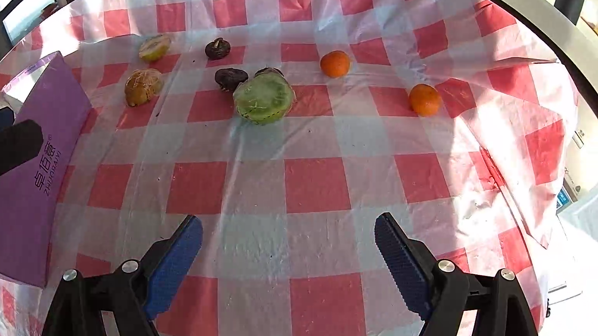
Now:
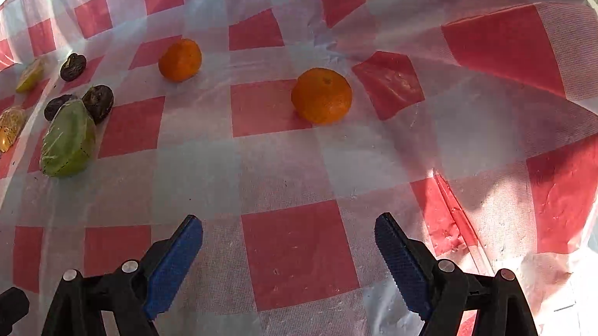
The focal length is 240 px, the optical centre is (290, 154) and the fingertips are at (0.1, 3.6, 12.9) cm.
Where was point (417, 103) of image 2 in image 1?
[472, 108]
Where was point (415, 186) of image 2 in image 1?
[470, 154]
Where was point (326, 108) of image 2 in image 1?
[427, 107]
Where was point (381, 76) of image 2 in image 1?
[452, 92]
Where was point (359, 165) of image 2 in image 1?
[443, 139]
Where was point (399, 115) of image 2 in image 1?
[462, 114]
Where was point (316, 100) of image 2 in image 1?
[422, 102]
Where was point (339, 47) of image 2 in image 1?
[427, 72]
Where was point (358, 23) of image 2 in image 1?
[441, 60]
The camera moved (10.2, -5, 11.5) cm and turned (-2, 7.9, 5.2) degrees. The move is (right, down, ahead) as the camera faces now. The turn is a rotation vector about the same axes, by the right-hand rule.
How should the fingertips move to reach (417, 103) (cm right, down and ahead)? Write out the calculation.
In image 1: (472, 108)
Lens distortion: too large to triangulate
Depth by eye ≈ 14.5 cm
Right of the camera ≈ 8.7 cm
Down from the camera ≈ -3.5 cm
From the fingertips = (right, down, depth) - fingertips = (8.7, -3.5, 14.5) - (0.1, 3.6, 12.9) = (8.6, -7.1, 1.6) cm
Is that point where the fingertips would close? no
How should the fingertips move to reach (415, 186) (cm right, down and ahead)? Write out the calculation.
In image 1: (470, 154)
Lens distortion: too large to triangulate
Depth by eye ≈ 14.9 cm
Right of the camera ≈ 8.7 cm
Down from the camera ≈ 2.2 cm
From the fingertips = (right, down, depth) - fingertips = (8.7, 2.2, 14.9) - (0.1, 3.6, 12.9) = (8.6, -1.4, 2.0) cm
Is that point where the fingertips would close? no
